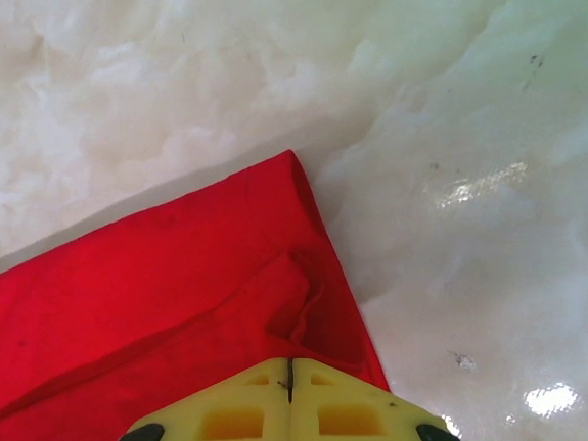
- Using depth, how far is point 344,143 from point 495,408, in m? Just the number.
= 0.091
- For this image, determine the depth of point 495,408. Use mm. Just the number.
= 118
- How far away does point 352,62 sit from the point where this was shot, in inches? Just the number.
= 4.8
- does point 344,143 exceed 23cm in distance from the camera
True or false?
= False
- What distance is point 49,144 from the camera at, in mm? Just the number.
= 143
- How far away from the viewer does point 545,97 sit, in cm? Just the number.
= 11.2
